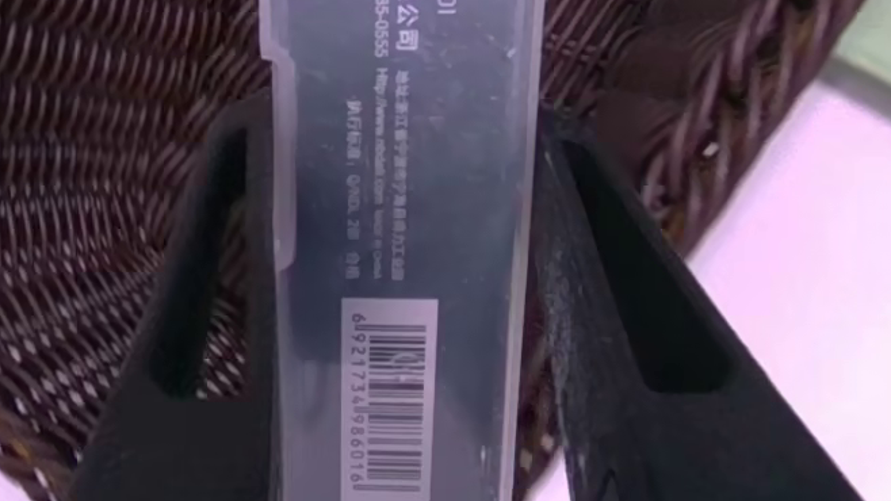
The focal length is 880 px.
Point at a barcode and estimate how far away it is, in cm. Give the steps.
Position in the image: (387, 324)
Edges: (343, 405), (433, 407)
Size in pixels = √((433 - 343)² + (407 - 405)²) = 90 px
True size ≈ 1.6 cm
Depth = focal length × true size / size in pixels = 880 × 1.6 / 90 = 15.6 cm
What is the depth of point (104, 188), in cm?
31.3
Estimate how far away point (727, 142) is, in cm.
16.4
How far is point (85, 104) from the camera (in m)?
0.286
